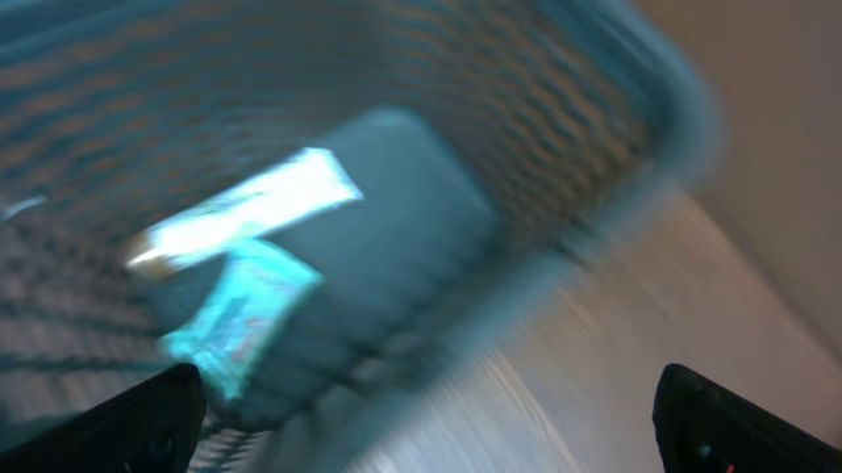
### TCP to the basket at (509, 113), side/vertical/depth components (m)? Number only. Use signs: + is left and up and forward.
[-0.082, 0.000, 0.341]

